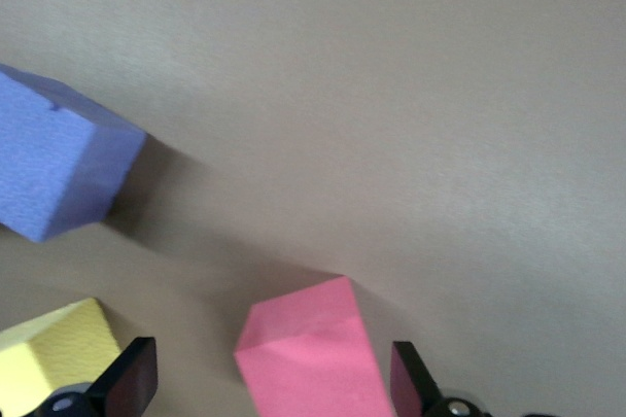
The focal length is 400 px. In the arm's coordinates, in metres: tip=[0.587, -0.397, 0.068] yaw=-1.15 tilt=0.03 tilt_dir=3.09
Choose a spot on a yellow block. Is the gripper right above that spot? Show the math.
Yellow block: at (29, 366)
Going straight down, the gripper lands at: (277, 345)
Gap right in the image ≈ -0.115 m
Gap up in the image ≈ -0.010 m
Image right, in the arm's axes = (cos(yaw), sin(yaw)) = (cos(-1.15), sin(-1.15)) = (0.408, -0.913)
Image up, in the arm's axes = (-sin(yaw), cos(yaw)) = (0.913, 0.408)
Move = gap right × image right + gap up × image up = -0.115 × (0.408, -0.913) + (-0.010) × (0.913, 0.408) = (-0.056, 0.101) m
Target = tip + move = (0.587, -0.397) + (-0.056, 0.101) = (0.531, -0.296) m
Distance to move = √((-0.056)² + 0.101²) = 0.115 m
Lined up (within 0.02 m)? 0.115 ≥ 0.02, so no
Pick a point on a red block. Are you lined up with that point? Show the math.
Red block: at (317, 371)
Going straight down, the gripper lands at: (277, 345)
Gap right in the image ≈ 0.018 m
Gap up in the image ≈ -0.011 m
Image right, in the arm's axes = (cos(yaw), sin(yaw)) = (cos(-1.15), sin(-1.15)) = (0.408, -0.913)
Image up, in the arm's axes = (-sin(yaw), cos(yaw)) = (0.913, 0.408)
Move = gap right × image right + gap up × image up = 0.018 × (0.408, -0.913) + (-0.011) × (0.913, 0.408) = (-0.003, -0.021) m
Target = tip + move = (0.587, -0.397) + (-0.003, -0.021) = (0.584, -0.418) m
Distance to move = √((-0.003)² + (-0.021)²) = 0.021 m
Lined up (within 0.02 m)? 0.021 ≥ 0.02, so no
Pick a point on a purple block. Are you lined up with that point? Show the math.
Purple block: at (44, 154)
Going straight down, the gripper lands at: (277, 345)
Gap right in the image ≈ -0.097 m
Gap up in the image ≈ 0.086 m
Image right, in the arm's axes = (cos(yaw), sin(yaw)) = (cos(-1.15), sin(-1.15)) = (0.408, -0.913)
Image up, in the arm's axes = (-sin(yaw), cos(yaw)) = (0.913, 0.408)
Move = gap right × image right + gap up × image up = -0.097 × (0.408, -0.913) + 0.086 × (0.913, 0.408) = (0.039, 0.124) m
Target = tip + move = (0.587, -0.397) + (0.039, 0.124) = (0.626, -0.273) m
Distance to move = √(0.039² + 0.124²) = 0.130 m
Lined up (within 0.02 m)? 0.130 ≥ 0.02, so no
